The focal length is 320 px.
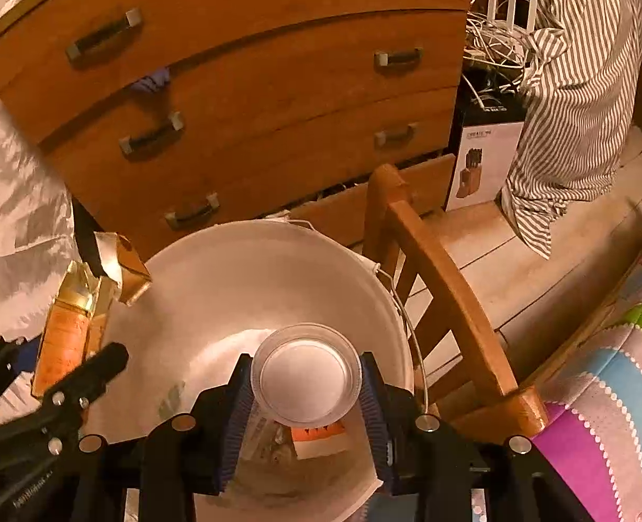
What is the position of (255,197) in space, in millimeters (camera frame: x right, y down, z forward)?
(-124, -123, 601)

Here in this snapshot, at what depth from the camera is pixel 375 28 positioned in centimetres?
41.4

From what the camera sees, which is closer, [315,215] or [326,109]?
[326,109]

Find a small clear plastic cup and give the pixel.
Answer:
(306,374)

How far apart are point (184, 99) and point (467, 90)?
0.605 metres

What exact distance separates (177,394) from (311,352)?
26.4 centimetres

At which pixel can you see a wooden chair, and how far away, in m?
[437,290], 0.236 m

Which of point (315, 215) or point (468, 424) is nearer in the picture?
point (468, 424)

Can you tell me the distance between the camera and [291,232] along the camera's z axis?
0.821ft

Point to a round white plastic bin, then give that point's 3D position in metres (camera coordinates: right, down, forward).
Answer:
(223, 290), at (-0.094, 0.028, 0.299)

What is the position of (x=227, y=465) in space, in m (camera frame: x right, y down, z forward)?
(-0.023, 0.051, 0.066)

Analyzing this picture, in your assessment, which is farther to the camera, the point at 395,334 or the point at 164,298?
the point at 164,298

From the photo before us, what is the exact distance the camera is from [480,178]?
2.670ft

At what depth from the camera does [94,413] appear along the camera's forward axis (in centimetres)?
17.9

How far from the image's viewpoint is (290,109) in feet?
1.597

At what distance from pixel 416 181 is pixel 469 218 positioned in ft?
0.864

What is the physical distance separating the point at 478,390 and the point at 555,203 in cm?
97.9

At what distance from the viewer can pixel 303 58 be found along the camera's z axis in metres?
0.419

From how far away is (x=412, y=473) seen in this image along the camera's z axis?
0.195 feet

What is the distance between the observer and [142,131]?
393mm
